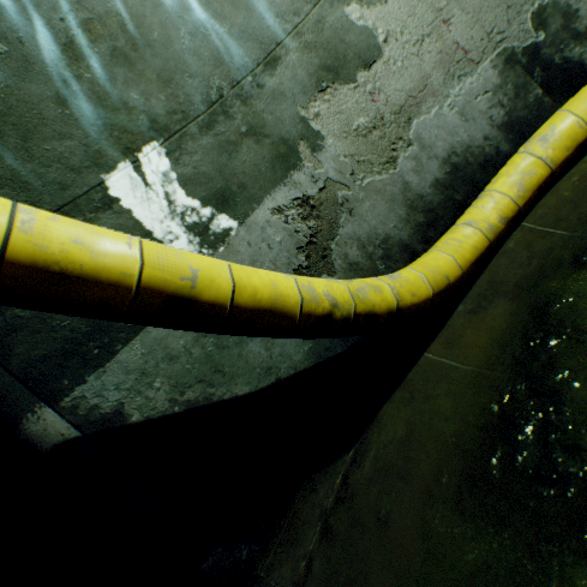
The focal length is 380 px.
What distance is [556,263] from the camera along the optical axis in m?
3.16

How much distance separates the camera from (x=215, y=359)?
9.41ft

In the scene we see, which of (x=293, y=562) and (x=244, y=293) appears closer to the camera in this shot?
(x=244, y=293)

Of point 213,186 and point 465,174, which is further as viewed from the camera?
point 465,174

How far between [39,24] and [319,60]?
2317 millimetres

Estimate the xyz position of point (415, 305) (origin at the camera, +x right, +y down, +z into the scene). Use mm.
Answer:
(983, 96, 3083)

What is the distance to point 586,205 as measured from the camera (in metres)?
3.32

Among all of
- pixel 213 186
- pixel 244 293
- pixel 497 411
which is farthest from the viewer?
pixel 213 186

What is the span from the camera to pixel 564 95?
12.2 feet

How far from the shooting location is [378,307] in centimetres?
278

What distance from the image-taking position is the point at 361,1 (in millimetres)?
3619

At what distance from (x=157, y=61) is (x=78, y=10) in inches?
23.8

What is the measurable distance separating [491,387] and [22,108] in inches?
146

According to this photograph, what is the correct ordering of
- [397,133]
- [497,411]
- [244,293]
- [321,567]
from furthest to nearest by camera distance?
[397,133], [497,411], [321,567], [244,293]

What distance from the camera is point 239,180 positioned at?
342cm

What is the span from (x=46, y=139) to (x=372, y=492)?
3.27 m

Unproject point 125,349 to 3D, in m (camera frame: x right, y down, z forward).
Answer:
(-1.12, 0.37, 2.56)

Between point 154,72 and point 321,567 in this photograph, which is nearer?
point 321,567

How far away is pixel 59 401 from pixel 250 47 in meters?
3.29

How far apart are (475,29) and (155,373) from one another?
166 inches

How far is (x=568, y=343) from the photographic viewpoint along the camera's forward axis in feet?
8.28

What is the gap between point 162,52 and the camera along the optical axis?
312 centimetres

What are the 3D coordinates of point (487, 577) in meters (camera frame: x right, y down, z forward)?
(0.94, 1.37, 1.87)
